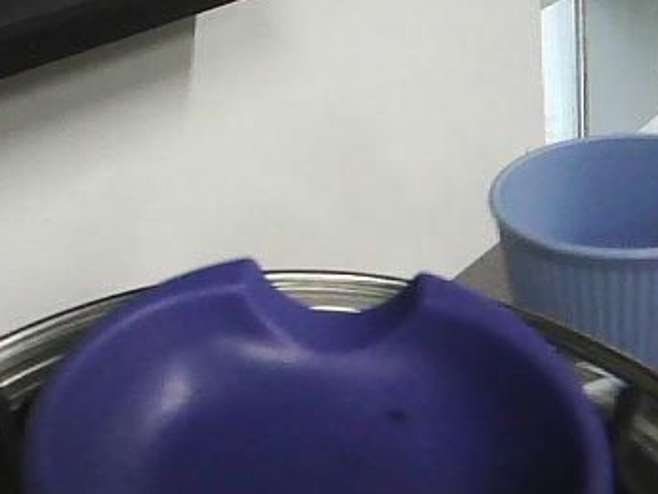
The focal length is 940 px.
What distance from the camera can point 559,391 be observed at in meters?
0.108

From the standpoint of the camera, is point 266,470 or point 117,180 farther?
point 117,180

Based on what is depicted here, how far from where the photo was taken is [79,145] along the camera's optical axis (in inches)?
18.81

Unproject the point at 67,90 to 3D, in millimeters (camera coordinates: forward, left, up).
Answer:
(465, 131, 78)

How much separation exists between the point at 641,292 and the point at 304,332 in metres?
0.188

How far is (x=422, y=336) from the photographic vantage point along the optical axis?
0.119 m

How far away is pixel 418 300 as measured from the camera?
12.1 cm

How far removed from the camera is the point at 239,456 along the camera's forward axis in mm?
111

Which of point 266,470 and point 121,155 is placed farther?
point 121,155

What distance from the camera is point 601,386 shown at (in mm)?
178

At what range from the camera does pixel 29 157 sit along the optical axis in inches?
18.00

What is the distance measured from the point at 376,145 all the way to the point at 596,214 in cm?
33.8

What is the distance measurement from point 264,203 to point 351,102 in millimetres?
100

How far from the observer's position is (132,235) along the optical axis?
0.519m

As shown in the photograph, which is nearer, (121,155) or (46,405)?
(46,405)

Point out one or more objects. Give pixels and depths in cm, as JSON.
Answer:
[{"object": "blue dish-shaped lid knob", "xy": [315, 468], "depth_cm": 11.0}]

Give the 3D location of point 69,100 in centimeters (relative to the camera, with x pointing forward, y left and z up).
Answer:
(46.8, 13.0, 7.4)

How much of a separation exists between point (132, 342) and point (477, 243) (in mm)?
711
